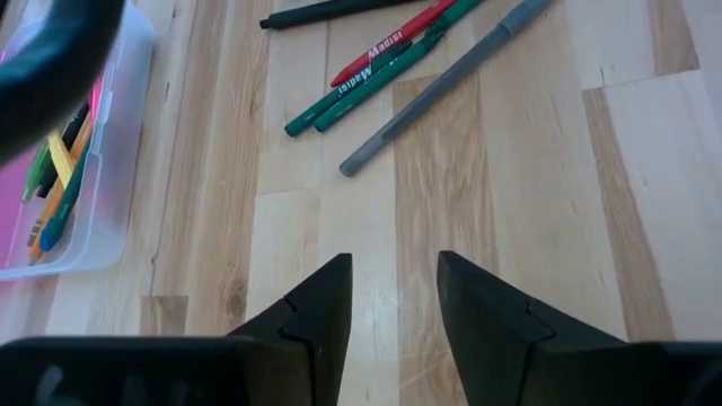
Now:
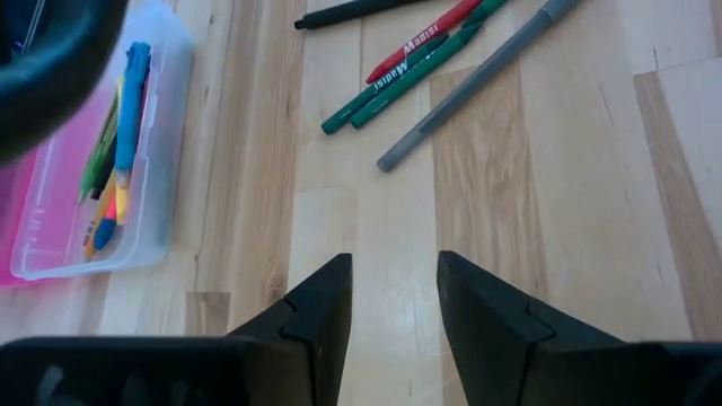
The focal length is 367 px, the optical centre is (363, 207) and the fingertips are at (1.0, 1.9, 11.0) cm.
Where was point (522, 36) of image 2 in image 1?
[483, 48]
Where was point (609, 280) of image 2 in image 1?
[556, 285]
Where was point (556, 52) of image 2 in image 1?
[513, 64]
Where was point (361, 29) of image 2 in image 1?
[327, 32]
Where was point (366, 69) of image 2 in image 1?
[331, 72]
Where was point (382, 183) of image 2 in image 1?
[345, 187]
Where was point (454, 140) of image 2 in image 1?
[416, 147]
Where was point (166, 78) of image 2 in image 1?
[123, 73]
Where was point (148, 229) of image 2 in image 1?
[101, 230]
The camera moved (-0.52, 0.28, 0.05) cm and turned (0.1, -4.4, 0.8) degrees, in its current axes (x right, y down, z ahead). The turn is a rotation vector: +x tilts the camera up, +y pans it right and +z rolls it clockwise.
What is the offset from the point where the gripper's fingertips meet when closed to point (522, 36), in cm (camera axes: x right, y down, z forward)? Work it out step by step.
Match in image 1: (483, 48)
Lens distortion: small, but the point shifts too little to triangulate reliably
Depth ~ 18.1 cm
Right of the camera ~ 8.0 cm
Down from the camera ~ -8.5 cm
Offset = (right, down, depth) - fingertips = (8.0, -8.5, 18.1) - (1.0, 1.9, 11.0) = (7.0, -10.4, 7.1) cm
Between the fingers? no
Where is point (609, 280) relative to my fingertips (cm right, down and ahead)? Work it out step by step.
Match in image 1: (556, 285)
Lens distortion: small, but the point shifts too little to triangulate reliably
Depth ~ 14.3 cm
Right of the camera = (x - centre x) * depth / focal length = (609 - 363) * 14.3 / 367 = 9.6 cm
Down from the camera = (y - centre y) * depth / focal length = (280 - 207) * 14.3 / 367 = 2.8 cm
Offset = (right, down, depth) - fingertips = (9.6, 2.8, 14.3) - (1.0, 1.9, 11.0) = (8.6, 0.9, 3.3) cm
Between the fingers? no
